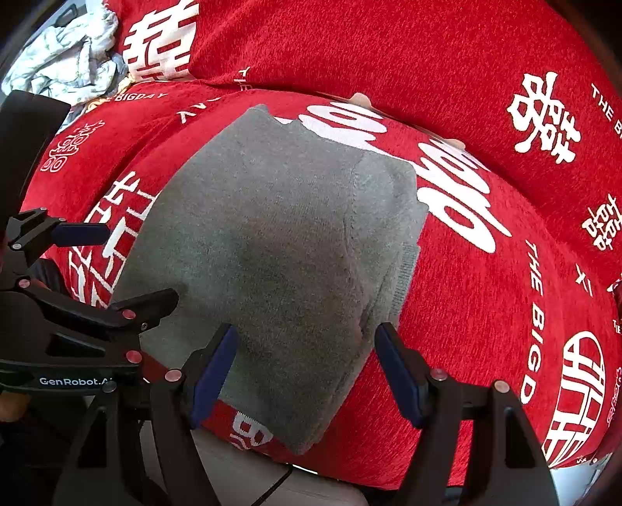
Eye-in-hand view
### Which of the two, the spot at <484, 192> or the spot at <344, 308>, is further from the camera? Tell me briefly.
It would be the spot at <484, 192>.

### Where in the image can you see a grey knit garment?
<272, 249>

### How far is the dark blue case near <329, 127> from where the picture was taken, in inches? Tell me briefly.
This image doesn't seem to have a dark blue case in it.

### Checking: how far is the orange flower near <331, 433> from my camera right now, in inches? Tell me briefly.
This image doesn't seem to have an orange flower in it.

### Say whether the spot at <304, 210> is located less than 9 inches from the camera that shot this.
yes

